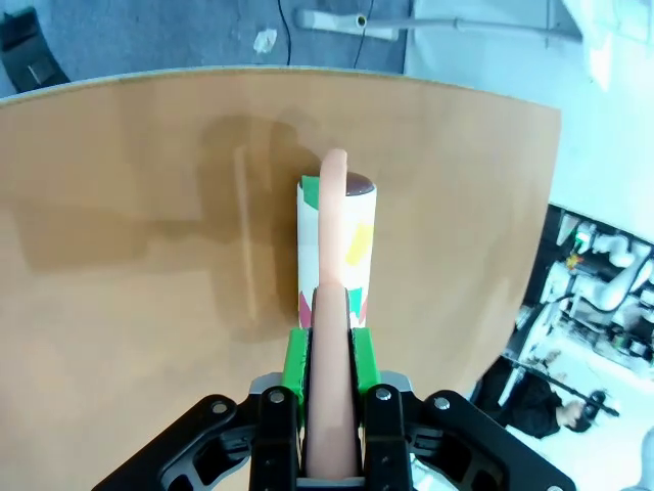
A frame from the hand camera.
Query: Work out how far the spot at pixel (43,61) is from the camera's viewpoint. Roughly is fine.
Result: Roughly 57 cm.
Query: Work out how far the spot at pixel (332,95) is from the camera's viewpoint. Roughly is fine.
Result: Roughly 20 cm.
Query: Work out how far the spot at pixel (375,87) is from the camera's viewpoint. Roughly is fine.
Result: Roughly 22 cm.
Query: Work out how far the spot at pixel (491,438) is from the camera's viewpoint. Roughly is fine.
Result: Roughly 9 cm.
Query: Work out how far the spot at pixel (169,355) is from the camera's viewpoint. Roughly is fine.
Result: Roughly 18 cm.
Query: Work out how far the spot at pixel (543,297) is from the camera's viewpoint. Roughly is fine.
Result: Roughly 156 cm.
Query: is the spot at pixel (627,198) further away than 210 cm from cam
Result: No.
